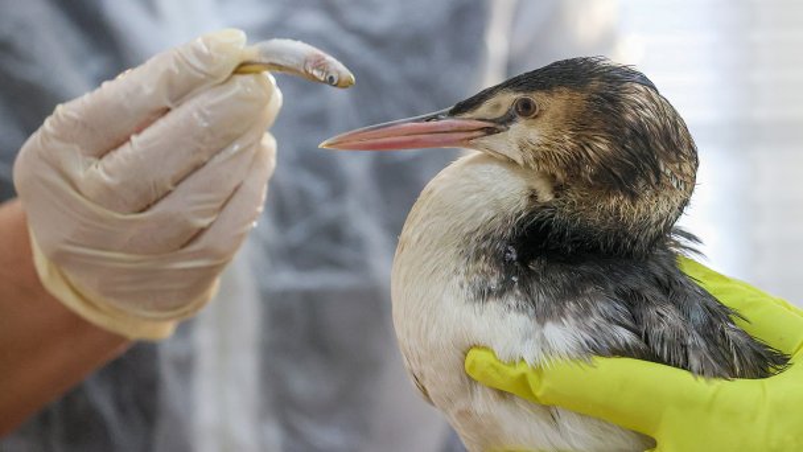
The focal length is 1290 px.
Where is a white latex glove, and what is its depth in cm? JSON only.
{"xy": [149, 187], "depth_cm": 42.8}
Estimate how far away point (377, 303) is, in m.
0.532
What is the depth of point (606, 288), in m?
0.307
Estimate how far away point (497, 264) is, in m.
0.313
